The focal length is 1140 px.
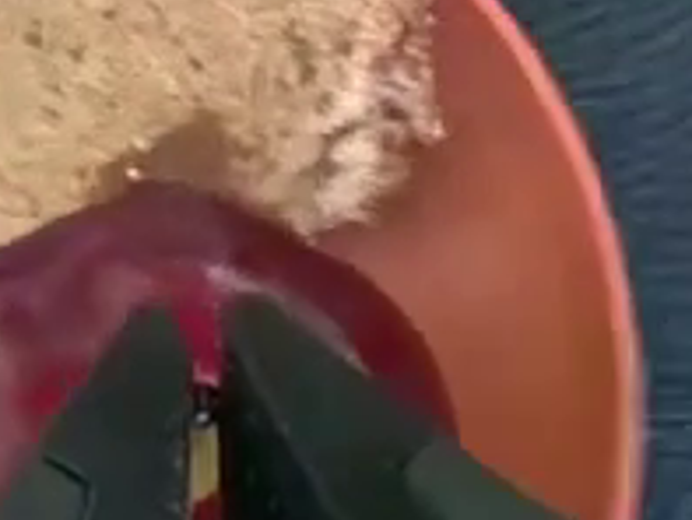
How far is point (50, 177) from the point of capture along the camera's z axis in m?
0.20

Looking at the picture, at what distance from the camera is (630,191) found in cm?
19.8

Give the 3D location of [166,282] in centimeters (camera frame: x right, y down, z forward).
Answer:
(-1.9, 0.2, 12.0)

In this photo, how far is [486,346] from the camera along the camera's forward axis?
19.0cm

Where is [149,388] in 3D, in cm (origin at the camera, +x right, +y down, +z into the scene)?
(-1.4, 0.9, 8.3)

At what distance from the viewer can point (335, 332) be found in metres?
0.12

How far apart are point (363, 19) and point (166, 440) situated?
110 millimetres

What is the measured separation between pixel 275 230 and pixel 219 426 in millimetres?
46

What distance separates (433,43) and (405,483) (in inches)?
4.51

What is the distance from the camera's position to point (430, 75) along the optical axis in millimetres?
176

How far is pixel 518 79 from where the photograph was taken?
6.76 inches

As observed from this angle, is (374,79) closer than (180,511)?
No

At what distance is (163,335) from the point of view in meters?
0.09

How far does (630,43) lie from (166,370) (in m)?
0.14

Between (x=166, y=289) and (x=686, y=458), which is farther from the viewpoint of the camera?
(x=686, y=458)

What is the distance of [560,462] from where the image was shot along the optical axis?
0.581 ft
